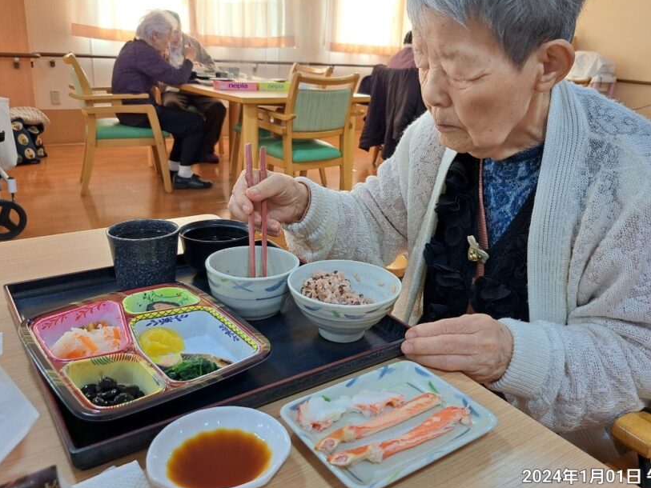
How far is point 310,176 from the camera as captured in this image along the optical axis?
4.65 m

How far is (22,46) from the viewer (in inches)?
194

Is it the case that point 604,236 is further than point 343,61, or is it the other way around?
point 343,61

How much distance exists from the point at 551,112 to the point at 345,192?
1.51ft

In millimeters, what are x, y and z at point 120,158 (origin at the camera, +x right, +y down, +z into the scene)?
(-1919, -810, 5204)

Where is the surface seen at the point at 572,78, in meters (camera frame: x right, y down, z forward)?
(2.58, -1.74, 5.59)

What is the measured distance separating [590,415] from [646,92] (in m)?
7.02

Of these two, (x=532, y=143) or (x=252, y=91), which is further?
(x=252, y=91)

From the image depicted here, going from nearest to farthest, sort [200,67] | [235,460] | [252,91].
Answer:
1. [235,460]
2. [252,91]
3. [200,67]

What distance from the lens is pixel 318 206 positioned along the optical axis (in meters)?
1.09

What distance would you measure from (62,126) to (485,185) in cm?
535

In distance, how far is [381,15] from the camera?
21.8 ft

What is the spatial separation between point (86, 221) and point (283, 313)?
9.15 feet

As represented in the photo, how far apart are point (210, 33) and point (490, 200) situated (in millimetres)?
5289

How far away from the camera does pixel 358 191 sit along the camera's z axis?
1.22 metres

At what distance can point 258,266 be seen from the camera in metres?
0.96

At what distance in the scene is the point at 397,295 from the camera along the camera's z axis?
0.80 metres

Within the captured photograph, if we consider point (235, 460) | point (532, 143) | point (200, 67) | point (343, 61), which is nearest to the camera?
point (235, 460)

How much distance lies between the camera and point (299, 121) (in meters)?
3.49

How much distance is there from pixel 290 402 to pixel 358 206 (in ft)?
1.98

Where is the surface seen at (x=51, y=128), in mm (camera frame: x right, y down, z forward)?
(-2643, -1121, 5380)

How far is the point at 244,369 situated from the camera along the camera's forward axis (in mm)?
673

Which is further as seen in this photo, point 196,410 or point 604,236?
point 604,236
